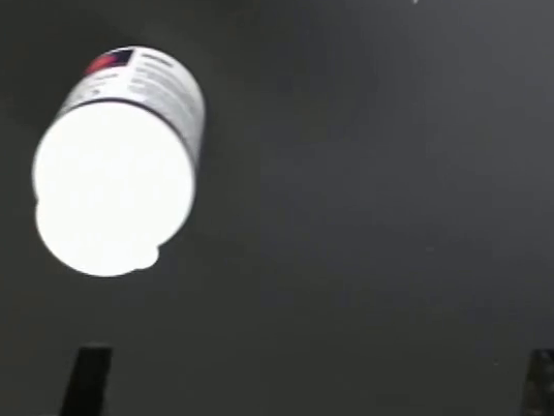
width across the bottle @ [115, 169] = 0.056 m.
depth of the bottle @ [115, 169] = 0.248 m.
